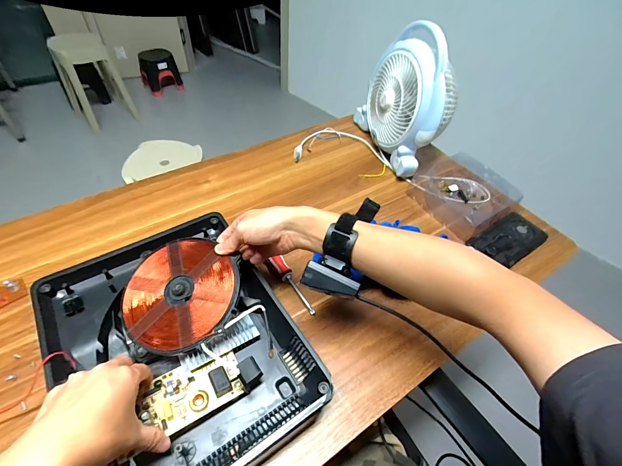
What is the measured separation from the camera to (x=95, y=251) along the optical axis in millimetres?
530

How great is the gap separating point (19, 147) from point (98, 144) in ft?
1.360

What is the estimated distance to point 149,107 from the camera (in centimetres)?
240.7

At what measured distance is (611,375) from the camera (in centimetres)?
22.7

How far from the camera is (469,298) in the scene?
31.0 centimetres

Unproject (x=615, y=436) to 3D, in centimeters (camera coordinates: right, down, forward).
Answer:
(19.8, 13.3, 20.6)

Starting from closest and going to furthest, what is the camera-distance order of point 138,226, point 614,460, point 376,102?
point 614,460, point 138,226, point 376,102

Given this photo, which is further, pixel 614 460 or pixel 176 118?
pixel 176 118

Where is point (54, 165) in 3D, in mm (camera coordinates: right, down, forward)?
(-1646, -433, 2040)

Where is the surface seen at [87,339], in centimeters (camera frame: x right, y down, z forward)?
(-29.4, 14.0, 41.6)

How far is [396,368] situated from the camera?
44.6cm

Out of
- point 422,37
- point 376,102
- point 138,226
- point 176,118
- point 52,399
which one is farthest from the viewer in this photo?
point 176,118

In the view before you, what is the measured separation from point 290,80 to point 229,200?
2145 mm

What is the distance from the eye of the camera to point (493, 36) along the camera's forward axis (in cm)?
91.7

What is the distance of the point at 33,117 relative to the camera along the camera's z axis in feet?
6.253

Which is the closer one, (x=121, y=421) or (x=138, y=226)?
(x=121, y=421)

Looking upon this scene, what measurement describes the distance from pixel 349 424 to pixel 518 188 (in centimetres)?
57.0

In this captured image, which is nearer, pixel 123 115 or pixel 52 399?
pixel 52 399

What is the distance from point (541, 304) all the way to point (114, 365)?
408mm

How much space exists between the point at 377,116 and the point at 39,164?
2.226 meters

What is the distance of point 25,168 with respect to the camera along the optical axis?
1944 millimetres

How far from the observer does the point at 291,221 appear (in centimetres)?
38.7

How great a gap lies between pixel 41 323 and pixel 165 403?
0.191m
